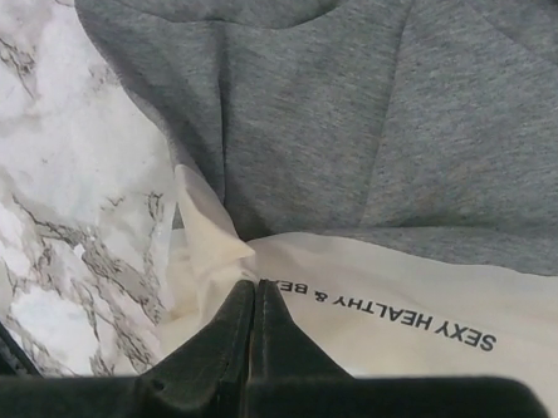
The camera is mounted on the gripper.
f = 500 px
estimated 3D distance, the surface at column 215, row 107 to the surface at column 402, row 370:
137 mm
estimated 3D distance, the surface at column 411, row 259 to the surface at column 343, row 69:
77 mm
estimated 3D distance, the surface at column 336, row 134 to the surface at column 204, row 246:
71 mm
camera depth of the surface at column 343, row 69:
191 mm
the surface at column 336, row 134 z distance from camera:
197 mm
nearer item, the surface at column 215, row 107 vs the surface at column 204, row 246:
the surface at column 204, row 246
